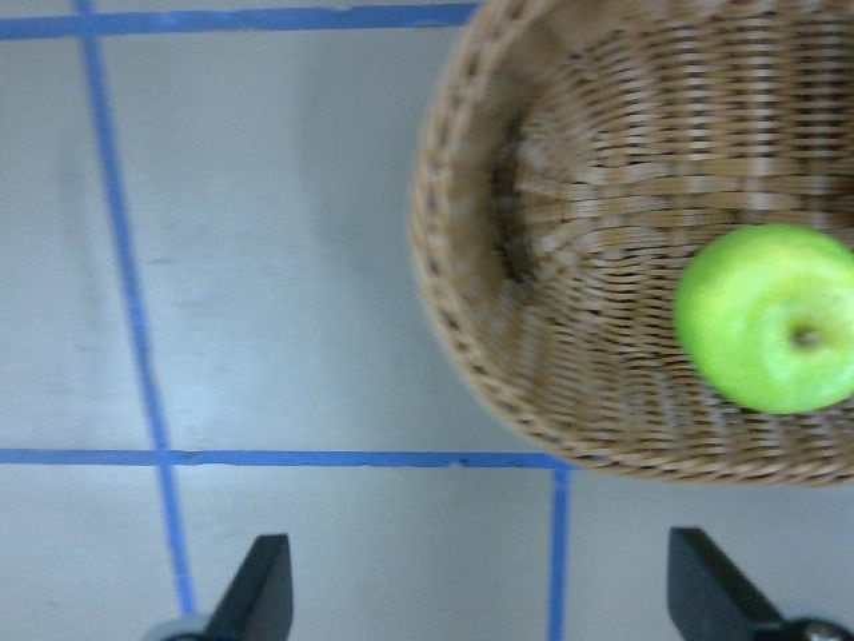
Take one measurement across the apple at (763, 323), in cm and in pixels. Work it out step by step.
Real size ≈ 8.4 cm
Opposite edges: (763, 225), (763, 411)
Size in pixels = 411 − 225 = 186 px
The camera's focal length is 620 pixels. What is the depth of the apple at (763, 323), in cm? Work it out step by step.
Distance from the camera = focal length × real size ÷ size in pixels = 620 × 8.4 ÷ 186 = 28.0 cm
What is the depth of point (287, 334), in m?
0.345
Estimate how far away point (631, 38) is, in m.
0.291
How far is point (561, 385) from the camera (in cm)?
30.2
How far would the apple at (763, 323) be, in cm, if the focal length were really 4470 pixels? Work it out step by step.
Distance from the camera = focal length × real size ÷ size in pixels = 4470 × 8.4 ÷ 186 = 201.9 cm
